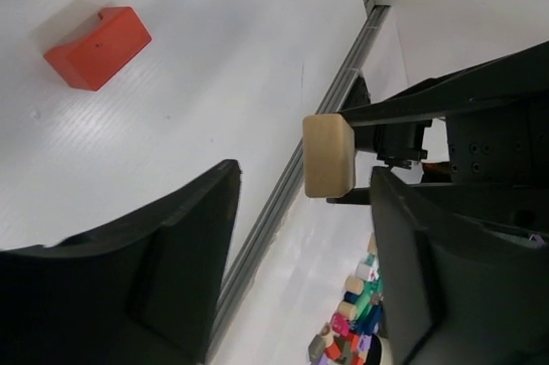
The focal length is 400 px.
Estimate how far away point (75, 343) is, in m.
0.06
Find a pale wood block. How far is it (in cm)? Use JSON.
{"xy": [328, 136], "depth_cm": 14.5}
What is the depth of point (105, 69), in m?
0.27
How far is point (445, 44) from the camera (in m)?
0.81
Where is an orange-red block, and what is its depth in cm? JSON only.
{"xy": [89, 60], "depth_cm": 25.7}
